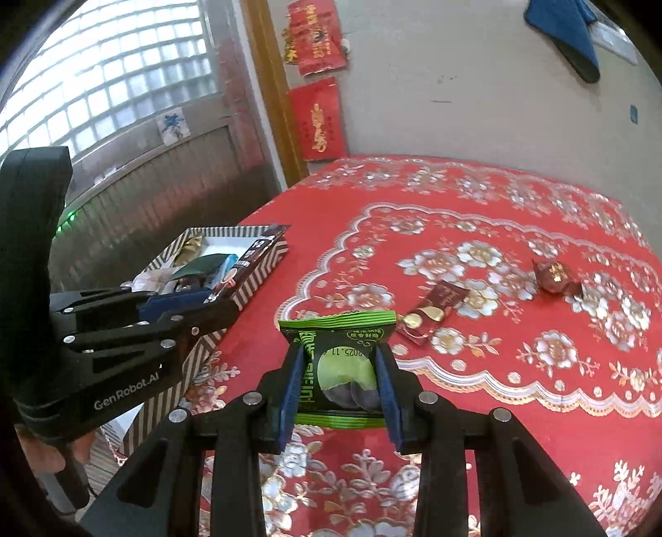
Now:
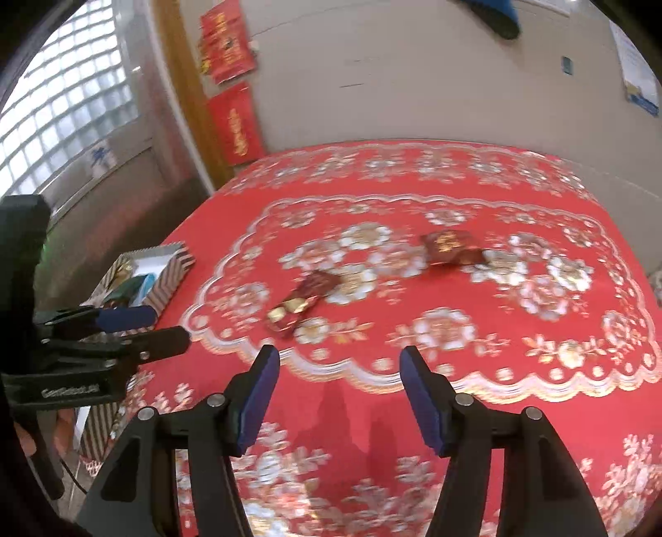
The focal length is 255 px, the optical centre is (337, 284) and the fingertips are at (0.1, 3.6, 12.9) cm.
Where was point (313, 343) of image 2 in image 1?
[451, 354]
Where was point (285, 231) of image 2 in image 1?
[395, 235]
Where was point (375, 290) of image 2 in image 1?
[499, 308]
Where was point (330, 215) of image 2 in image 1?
[440, 228]
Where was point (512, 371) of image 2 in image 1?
[601, 390]
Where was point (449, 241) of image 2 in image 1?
[559, 272]
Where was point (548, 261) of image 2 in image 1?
[621, 300]
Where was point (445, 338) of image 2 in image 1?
[558, 358]
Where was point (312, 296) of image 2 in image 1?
[447, 306]
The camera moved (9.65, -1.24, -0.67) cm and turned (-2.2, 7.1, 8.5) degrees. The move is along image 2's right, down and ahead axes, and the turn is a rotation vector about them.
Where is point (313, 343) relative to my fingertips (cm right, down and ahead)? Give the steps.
In image 1: (451, 354)
Lens distortion: too large to triangulate
Estimated depth ≈ 20.9 cm
Right of the camera ≈ -2.0 cm
Down from the camera ≈ 5.0 cm
From the fingertips = (right, down, depth) - fingertips = (-2.0, 5.0, 20.9) - (0.1, 3.6, 12.9) = (-2.1, 1.4, 8.0) cm
If I closed now, would that point be between the fingertips? no
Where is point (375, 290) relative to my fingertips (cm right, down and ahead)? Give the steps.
In image 1: (499, 308)
Lens distortion: too large to triangulate
Estimated depth ≈ 23.6 cm
Right of the camera = (x - centre x) × depth / focal length = (375 - 337) × 23.6 / 255 = 3.5 cm
Down from the camera = (y - centre y) × depth / focal length = (290 - 284) × 23.6 / 255 = 0.6 cm
From the fingertips = (right, down, depth) - fingertips = (3.5, 0.6, 23.6) - (0.1, 3.6, 12.9) = (3.4, -3.0, 10.7) cm
If I closed now, would that point be between the fingertips? no
